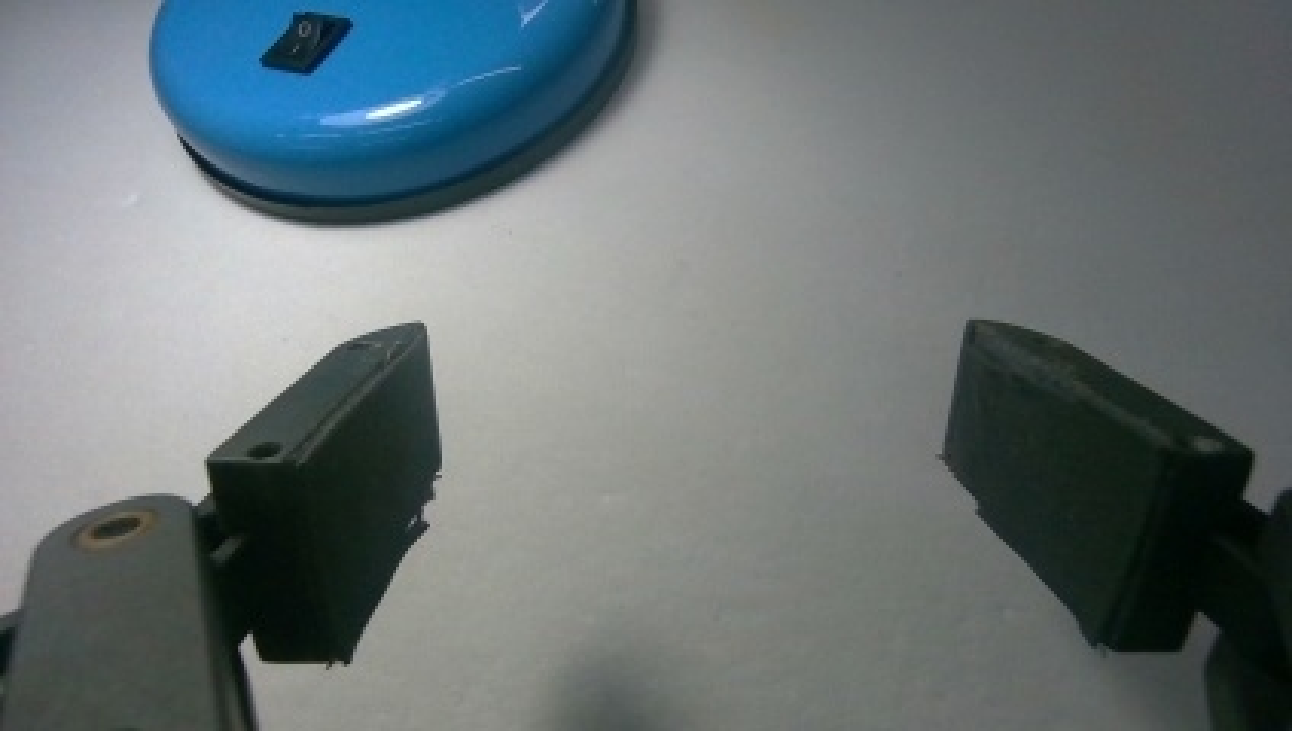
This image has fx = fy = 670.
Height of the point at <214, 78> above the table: 2.4 cm
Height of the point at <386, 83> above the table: 2.4 cm
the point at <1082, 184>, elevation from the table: 0.0 cm
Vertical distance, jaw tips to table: 2.6 cm
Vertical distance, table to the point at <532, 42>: 2.3 cm
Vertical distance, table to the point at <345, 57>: 2.5 cm
